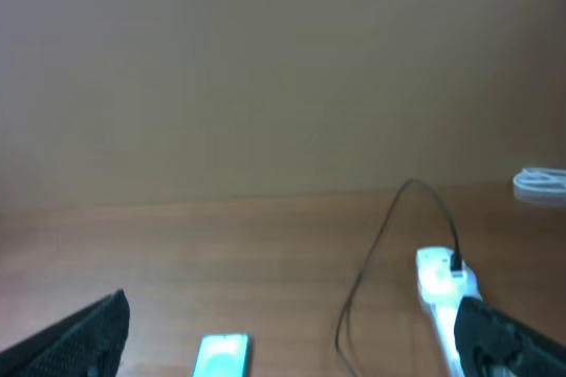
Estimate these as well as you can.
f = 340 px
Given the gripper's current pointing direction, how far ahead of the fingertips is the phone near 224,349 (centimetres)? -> approximately 25.3 cm
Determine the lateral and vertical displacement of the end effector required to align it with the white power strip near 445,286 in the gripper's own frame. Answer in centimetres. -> 19.3 cm right, 22.0 cm down
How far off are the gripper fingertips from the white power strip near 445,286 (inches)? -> approximately 15.6 in
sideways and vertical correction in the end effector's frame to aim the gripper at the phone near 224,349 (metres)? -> 0.093 m left, 0.317 m down
